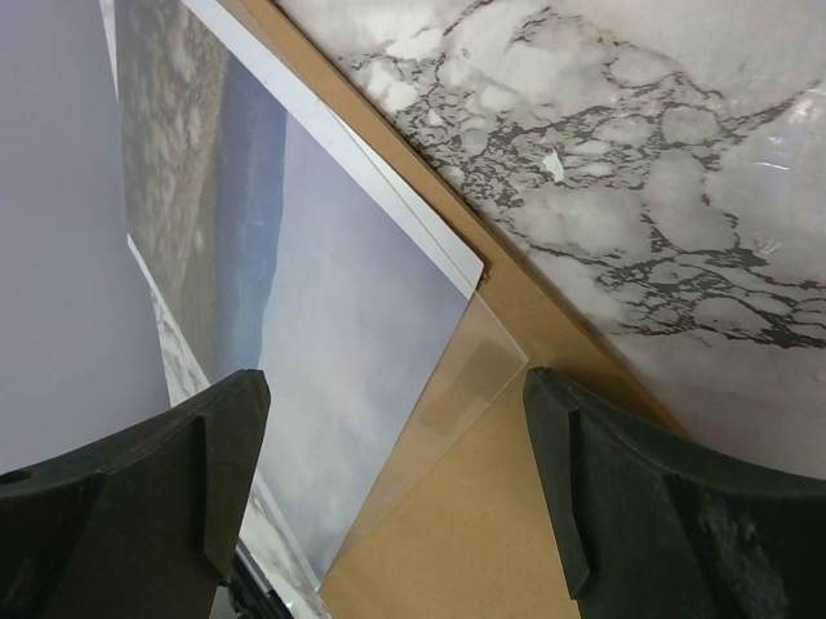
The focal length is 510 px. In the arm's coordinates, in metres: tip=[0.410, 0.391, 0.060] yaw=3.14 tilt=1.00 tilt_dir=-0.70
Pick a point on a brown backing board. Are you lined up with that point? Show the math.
Brown backing board: pixel (466, 547)
Going straight down, the gripper lands at: (480, 348)
Error right in the picture ≈ -0.007 m
Error up in the picture ≈ -0.089 m
Picture right, in the arm's axes = (cos(yaw), sin(yaw)) = (cos(3.14), sin(3.14)) = (-1.000, 0.002)
Picture up, in the arm's axes = (-sin(yaw), cos(yaw)) = (-0.002, -1.000)
Move = error right × picture right + error up × picture up = -0.007 × (-1.000, 0.002) + (-0.089) × (-0.002, -1.000) = (0.007, 0.089) m
New position = tip + move = (0.410, 0.391) + (0.007, 0.089) = (0.417, 0.480) m
Distance to move = √(0.007² + 0.089²) = 0.089 m
Lined up (within 0.02 m)? 0.089 ≥ 0.02, so no
